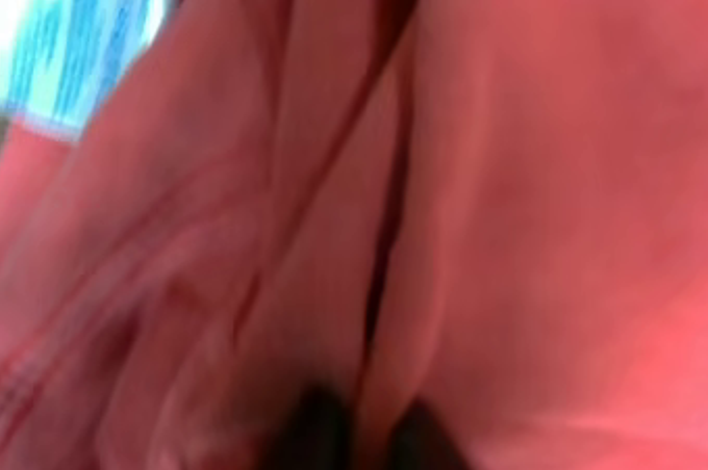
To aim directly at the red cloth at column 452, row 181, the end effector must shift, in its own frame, up.
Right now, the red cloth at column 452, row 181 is 1.6 inches from the gripper tips.
